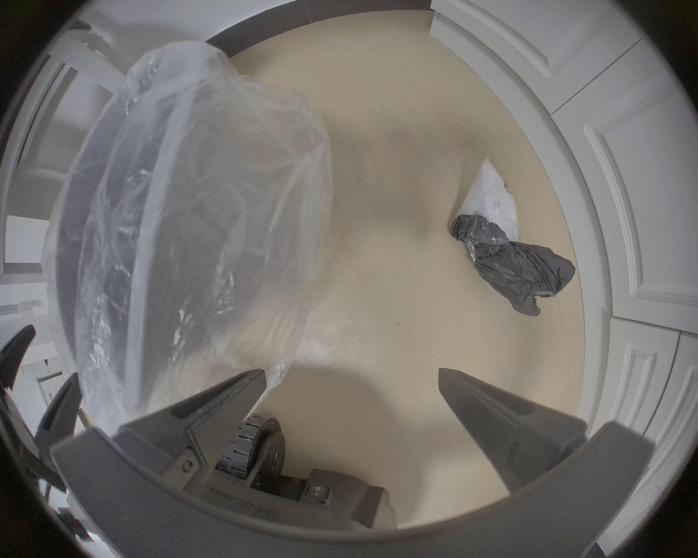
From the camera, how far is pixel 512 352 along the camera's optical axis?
0.860 ft

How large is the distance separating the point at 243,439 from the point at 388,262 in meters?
0.342

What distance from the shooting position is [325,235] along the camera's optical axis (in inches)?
10.75

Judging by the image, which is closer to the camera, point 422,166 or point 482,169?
point 482,169

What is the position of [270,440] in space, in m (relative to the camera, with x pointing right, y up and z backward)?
(-0.123, -0.250, -0.224)

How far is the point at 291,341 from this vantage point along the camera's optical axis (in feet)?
0.910

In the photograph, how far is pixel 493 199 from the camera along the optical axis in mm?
185

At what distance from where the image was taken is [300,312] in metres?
0.275

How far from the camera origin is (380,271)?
0.270m

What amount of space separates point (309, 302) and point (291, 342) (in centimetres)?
7.1

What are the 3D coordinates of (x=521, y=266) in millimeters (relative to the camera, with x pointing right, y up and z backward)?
(199, 15, -171)

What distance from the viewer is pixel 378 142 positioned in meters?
0.263

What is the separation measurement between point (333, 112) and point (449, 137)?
20.8 cm

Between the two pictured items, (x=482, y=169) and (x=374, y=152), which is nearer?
(x=482, y=169)

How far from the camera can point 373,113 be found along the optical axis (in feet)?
0.851

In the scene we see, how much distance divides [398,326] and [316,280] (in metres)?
0.139

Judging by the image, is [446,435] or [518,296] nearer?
[518,296]

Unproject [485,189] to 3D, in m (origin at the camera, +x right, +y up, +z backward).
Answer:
(0.168, 0.112, -0.186)

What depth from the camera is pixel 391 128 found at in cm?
26.0

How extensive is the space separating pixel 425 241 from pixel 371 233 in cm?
8.2
